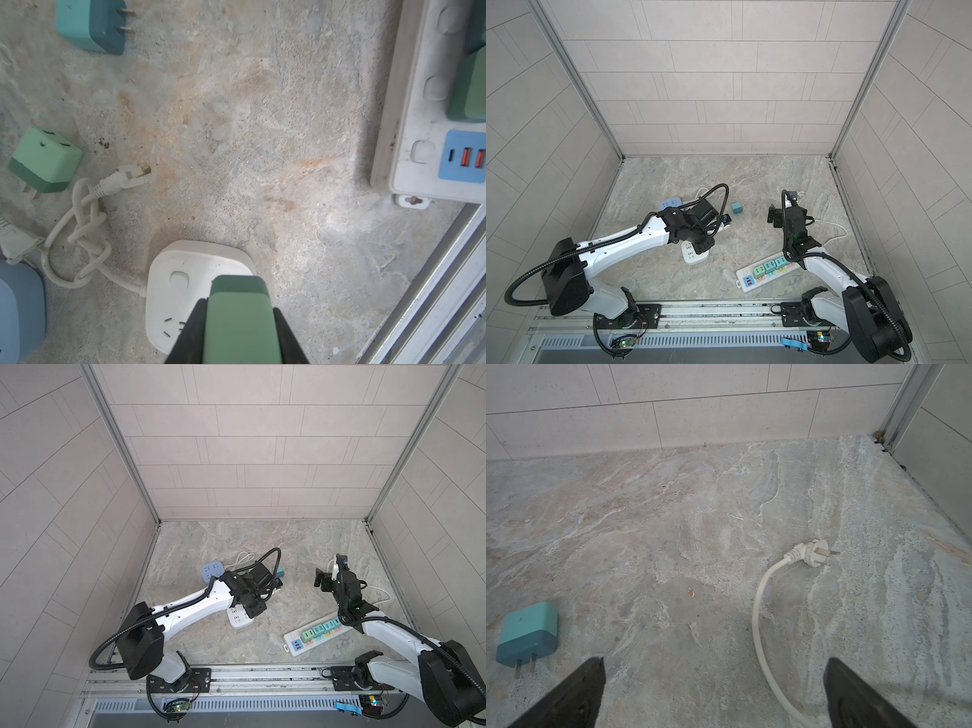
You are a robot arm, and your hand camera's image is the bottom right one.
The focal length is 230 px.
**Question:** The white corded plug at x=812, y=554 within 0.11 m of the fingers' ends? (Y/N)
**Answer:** N.

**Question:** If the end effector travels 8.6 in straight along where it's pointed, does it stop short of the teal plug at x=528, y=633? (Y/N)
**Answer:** N.

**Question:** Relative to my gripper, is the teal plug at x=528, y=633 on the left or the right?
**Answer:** To reach the teal plug at x=528, y=633, the hand has to go left.

